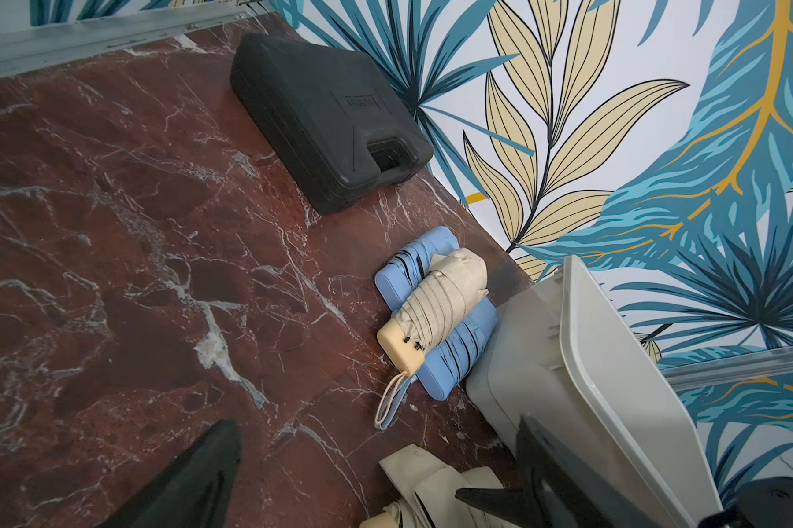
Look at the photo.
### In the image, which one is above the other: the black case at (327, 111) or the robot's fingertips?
the black case at (327, 111)

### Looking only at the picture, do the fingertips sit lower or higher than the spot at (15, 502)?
higher

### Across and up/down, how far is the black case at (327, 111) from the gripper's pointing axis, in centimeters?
5.2 cm left / 8.0 cm up

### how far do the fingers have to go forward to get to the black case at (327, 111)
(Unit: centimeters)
30.2 cm

